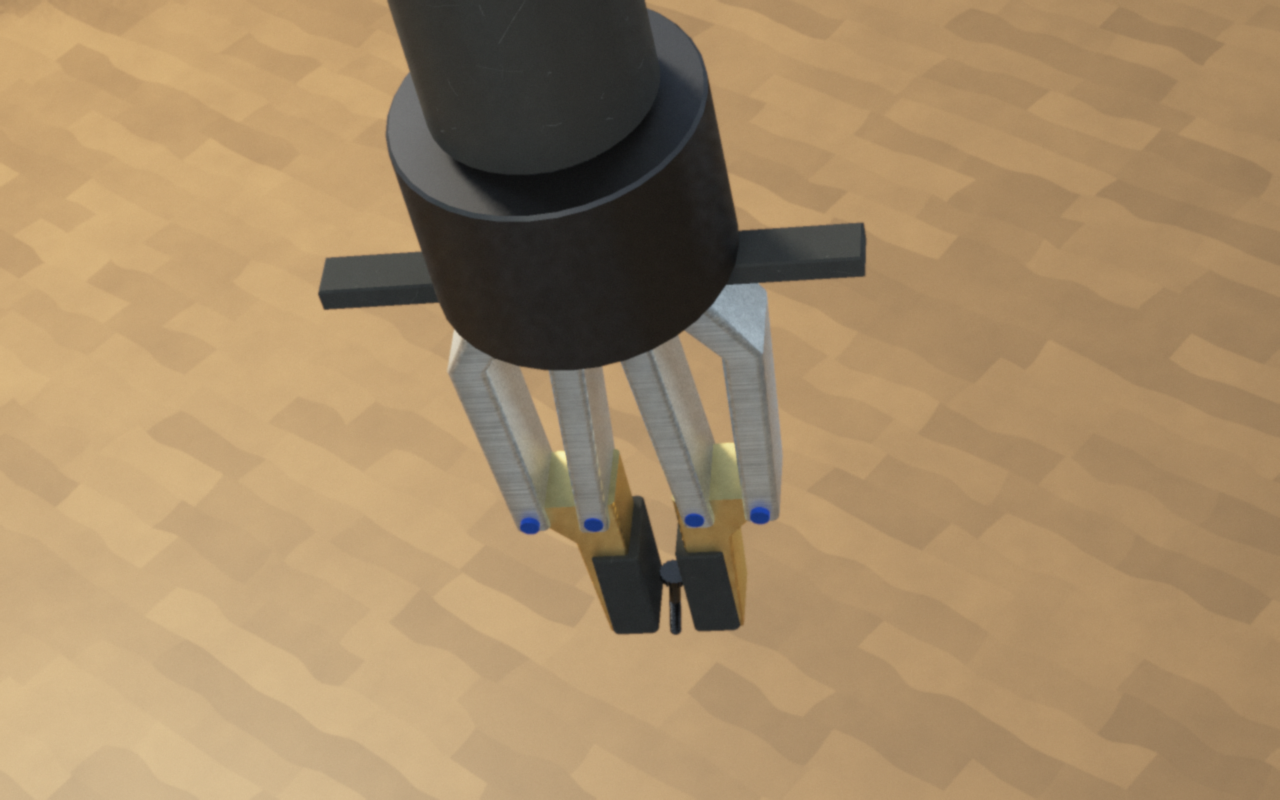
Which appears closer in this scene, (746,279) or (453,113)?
(453,113)

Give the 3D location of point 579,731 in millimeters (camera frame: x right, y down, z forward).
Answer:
(-38, 211, 1600)

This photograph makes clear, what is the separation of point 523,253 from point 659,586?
6.11 inches

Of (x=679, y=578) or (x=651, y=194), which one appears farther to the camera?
(x=679, y=578)

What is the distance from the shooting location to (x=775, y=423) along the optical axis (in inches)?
22.20

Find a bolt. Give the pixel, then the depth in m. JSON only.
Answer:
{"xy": [674, 583], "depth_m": 0.606}

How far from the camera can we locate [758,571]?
167.5 cm

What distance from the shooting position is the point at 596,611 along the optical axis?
1671mm

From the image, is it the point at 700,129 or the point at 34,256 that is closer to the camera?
the point at 700,129

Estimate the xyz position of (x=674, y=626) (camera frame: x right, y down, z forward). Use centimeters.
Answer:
(0.9, 5.6, 62.3)

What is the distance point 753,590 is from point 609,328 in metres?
1.177

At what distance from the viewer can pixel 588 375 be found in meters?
0.545

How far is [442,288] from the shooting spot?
1.665ft

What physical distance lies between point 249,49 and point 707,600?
1.682 m

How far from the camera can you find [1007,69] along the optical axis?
2.020 meters

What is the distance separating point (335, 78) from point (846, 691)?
82.4 centimetres

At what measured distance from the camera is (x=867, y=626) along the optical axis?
5.335 feet

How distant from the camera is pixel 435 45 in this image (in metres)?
0.458
